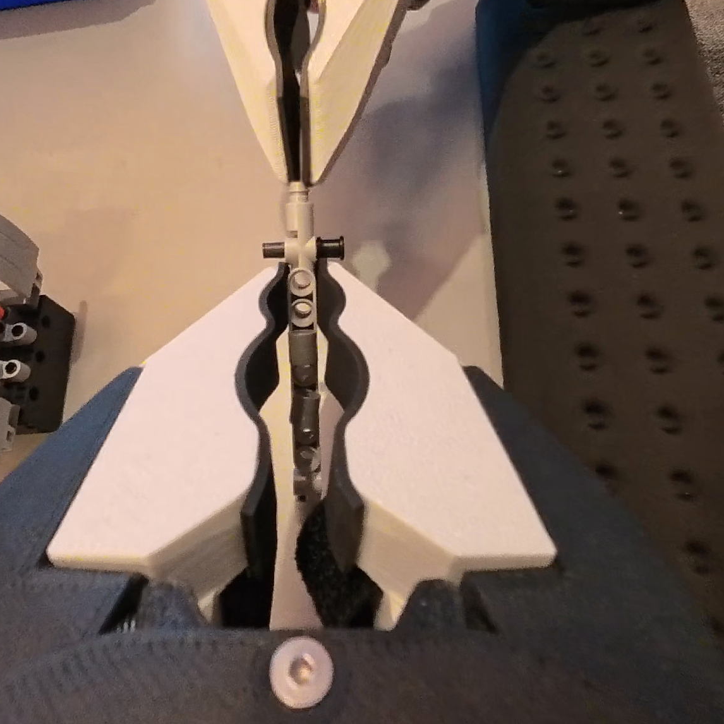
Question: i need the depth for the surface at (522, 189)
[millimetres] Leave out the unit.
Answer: 225

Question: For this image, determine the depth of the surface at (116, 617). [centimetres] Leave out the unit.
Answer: 5.8

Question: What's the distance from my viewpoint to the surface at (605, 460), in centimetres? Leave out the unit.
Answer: 18.8

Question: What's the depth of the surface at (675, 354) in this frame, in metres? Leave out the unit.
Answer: 0.199

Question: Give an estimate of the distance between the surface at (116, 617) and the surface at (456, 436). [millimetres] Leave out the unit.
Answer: 53

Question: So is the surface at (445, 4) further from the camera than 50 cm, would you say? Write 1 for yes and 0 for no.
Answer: 0

